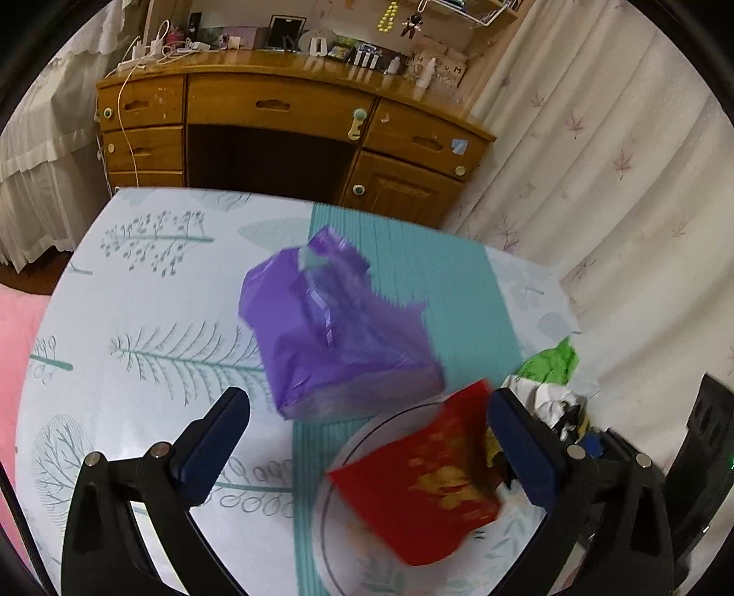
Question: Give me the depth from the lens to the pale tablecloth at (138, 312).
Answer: 164 millimetres

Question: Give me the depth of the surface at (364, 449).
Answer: 173 millimetres

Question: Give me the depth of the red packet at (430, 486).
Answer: 139 millimetres

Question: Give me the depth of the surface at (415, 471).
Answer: 144 millimetres

